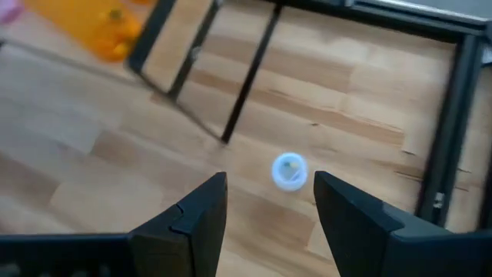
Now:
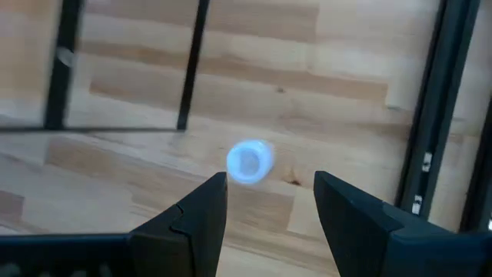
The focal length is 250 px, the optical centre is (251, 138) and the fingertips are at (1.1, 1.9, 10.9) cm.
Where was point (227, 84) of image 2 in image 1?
[269, 112]
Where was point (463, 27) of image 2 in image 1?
[467, 97]
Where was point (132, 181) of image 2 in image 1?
[168, 181]
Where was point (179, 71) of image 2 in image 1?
[232, 96]
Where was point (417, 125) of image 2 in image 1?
[430, 169]
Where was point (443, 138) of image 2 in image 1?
[451, 181]
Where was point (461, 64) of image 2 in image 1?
[465, 125]
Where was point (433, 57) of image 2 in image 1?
[443, 117]
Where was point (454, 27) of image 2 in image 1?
[460, 96]
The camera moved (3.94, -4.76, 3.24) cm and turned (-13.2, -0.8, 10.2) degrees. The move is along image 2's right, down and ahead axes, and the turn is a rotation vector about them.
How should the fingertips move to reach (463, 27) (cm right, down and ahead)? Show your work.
In image 1: (467, 97)
Lens distortion: small
Without the rotation = (467, 97) rotated by (13.2, 0.8, -10.2) degrees = (476, -10)
Disparity in y = -10 - 27 = -37 px
Pixels from centre = -10 - 138 = -148 px
Depth = (focal length * move down - pixels from centre * move ahead) / disparity = (250 * (-4.76) - (-148) * 3.24) / (-37) = (-1190 - (-479.52)) / (-37) = -710.48 / (-37) = 19.2 cm
Right of the camera: about 16.5 cm
Down from the camera: about -8.7 cm
From the fingertips = (right, down, depth) - fingertips = (16.5, -8.7, 19.2) - (1.1, 1.9, 10.9) = (15.4, -10.6, 8.3) cm
If I closed now, would that point be between the fingertips? no
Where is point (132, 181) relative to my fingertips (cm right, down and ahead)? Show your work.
In image 1: (168, 181)
Lens distortion: small
Without the rotation = (168, 181) rotated by (13.2, 0.8, -10.2) degrees = (177, 137)
Disparity in x = 177 - 132 = 45 px
Pixels from centre = 177 - 251 = -74 px
Depth = (focal length * move right - pixels from centre * move ahead) / disparity = (250 * 3.94 - (-74) * 3.24) / 45 = (985 - (-239.76)) / 45 = 1224.76 / 45 = 27.2 cm
Right of the camera = (x - centre x) * depth / focal length = (132 - 251) * 27.2 / 250 = -12.9 cm
Down from the camera = (y - centre y) * depth / focal length = (181 - 138) * 27.2 / 250 = 4.7 cm
From the fingertips = (right, down, depth) - fingertips = (-12.9, 4.7, 27.2) - (1.1, 1.9, 10.9) = (-14.0, 2.8, 16.3) cm
If I closed now, would that point be between the fingertips? no
